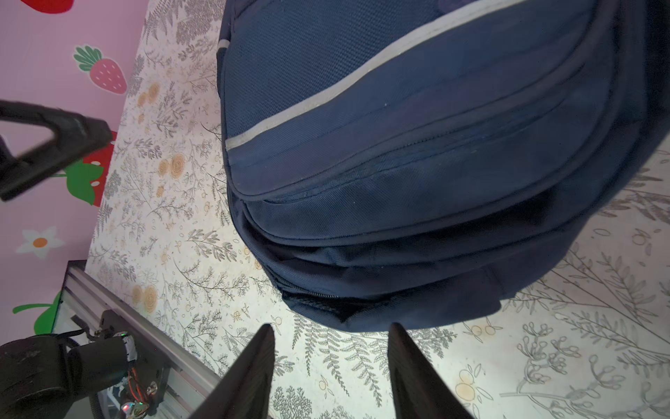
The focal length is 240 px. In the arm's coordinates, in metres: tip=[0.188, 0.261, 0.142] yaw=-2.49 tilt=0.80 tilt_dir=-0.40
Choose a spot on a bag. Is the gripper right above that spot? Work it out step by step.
Bag: pixel (433, 133)
Going straight down, the gripper lands at: (375, 307)
Offset right in the picture ≈ 0.045 m
Offset up in the picture ≈ 0.084 m
Picture right, in the arm's axes = (cos(yaw), sin(yaw)) = (cos(-2.49), sin(-2.49)) = (-0.795, -0.606)
Picture up, in the arm's axes = (-sin(yaw), cos(yaw)) = (0.606, -0.795)
Move = offset right · picture right + offset up · picture up = 0.045 · (-0.795, -0.606) + 0.084 · (0.606, -0.795) = (0.015, -0.094) m
New position = tip + move = (0.188, 0.261) + (0.015, -0.094) = (0.203, 0.167) m
Distance to move = √(0.015² + (-0.094)²) = 0.095 m
Lined up (within 0.02 m)? 0.095 ≥ 0.02, so no
